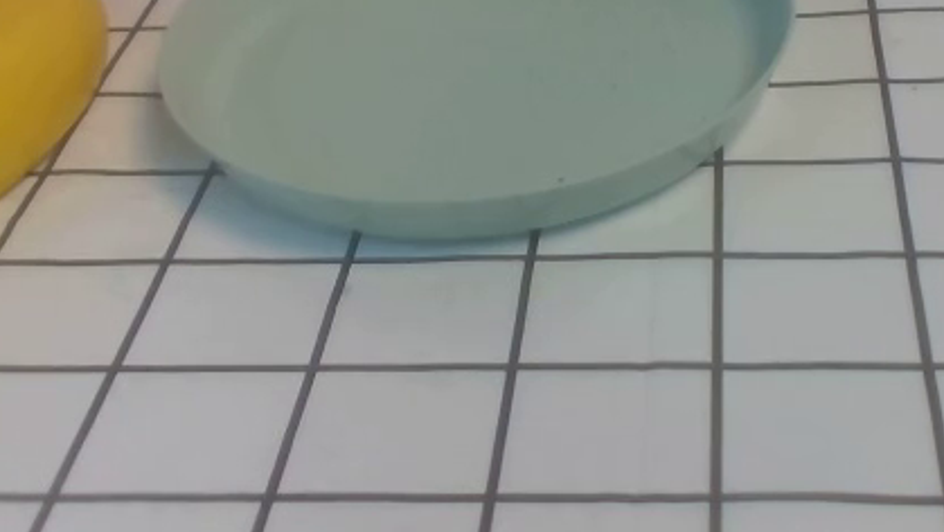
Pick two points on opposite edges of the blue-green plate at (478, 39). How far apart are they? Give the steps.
Actual span ≈ 18.2 cm
Edge pixels: (161, 89), (791, 26)
Span in pixels = √((791 − 161)² + (89 − 26)²) = 633 px
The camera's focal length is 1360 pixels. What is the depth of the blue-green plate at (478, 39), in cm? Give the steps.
Distance from the camera = focal length × actual span ÷ span in pixels = 1360 × 18.2 ÷ 633 = 39.1 cm
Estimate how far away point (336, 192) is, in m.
0.34
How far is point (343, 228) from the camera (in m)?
0.36
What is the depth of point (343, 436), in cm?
30.6
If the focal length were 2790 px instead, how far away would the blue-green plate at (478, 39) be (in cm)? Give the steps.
Distance from the camera = focal length × actual span ÷ span in pixels = 2790 × 18.2 ÷ 633 = 80.2 cm
